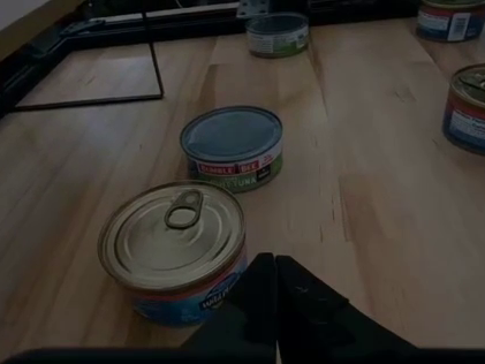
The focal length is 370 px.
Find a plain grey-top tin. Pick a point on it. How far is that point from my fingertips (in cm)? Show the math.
Where the fingertips would meet: pixel (281, 274), depth: about 11.0 cm
Plain grey-top tin: pixel (275, 29), depth: about 49.1 cm
Ahead = object depth - fingertip depth = 49.1 - 11.0 = 38.1 cm
Right of the fingertips: about 2.8 cm
Down from the fingertips: about -25.7 cm
Straight-line distance = sqrt(ahead^2 + right^2 + down^2) = sqrt(38.1^2 + 2.8^2 + (-25.7)^2) = 46.0 cm
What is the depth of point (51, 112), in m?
0.453
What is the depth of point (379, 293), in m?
0.220
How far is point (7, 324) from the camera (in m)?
0.233
